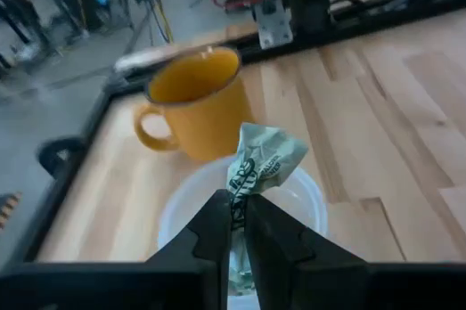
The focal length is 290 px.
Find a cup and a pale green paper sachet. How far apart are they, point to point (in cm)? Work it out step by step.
Cup: pixel (205, 135), depth ≈ 30.7 cm
Pale green paper sachet: pixel (271, 150), depth ≈ 10.8 cm
Gap in the image plane ≈ 3.3 cm
Depth gap = 30.7 − 10.8 = 19.9 cm
Distance = √(gap in the image plane² + depth gap²) = √(3.3² + 19.9²) = 20.2 cm
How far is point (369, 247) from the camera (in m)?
0.222
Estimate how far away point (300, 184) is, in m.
0.183
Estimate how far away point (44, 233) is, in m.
0.340
